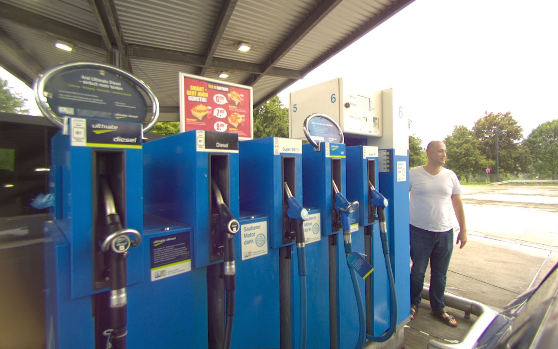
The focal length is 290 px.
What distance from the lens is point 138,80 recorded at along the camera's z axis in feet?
3.47

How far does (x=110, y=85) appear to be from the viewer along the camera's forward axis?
1014 mm

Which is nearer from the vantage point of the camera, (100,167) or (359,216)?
(100,167)

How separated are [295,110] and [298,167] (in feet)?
1.97

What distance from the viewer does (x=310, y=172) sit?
67.4 inches

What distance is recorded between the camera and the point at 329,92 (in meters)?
1.94

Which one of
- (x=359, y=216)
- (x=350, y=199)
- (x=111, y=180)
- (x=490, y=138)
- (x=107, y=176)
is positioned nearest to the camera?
(x=107, y=176)

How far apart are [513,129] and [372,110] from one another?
195ft

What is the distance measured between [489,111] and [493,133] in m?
6.54

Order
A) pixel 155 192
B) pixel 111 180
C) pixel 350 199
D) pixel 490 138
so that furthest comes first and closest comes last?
pixel 490 138
pixel 350 199
pixel 155 192
pixel 111 180

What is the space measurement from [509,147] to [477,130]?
19.9 ft

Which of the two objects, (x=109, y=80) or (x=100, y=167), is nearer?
(x=109, y=80)

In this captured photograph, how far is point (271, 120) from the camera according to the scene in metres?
1.63

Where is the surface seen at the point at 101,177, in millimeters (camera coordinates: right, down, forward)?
(-871, 29, 1447)

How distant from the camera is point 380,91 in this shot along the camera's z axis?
6.80ft

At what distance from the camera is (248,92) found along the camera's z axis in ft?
5.19

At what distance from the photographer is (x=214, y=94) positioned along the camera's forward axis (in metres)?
1.42

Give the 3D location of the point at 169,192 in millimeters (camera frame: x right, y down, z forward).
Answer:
(-880, 175, 2400)

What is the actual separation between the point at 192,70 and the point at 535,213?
13818 millimetres

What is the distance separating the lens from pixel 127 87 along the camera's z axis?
41.2 inches

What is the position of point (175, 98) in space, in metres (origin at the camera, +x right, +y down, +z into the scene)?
(-0.36, -0.25, 1.03)

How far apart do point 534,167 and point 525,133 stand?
18.9 ft

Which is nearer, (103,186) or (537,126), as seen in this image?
(103,186)
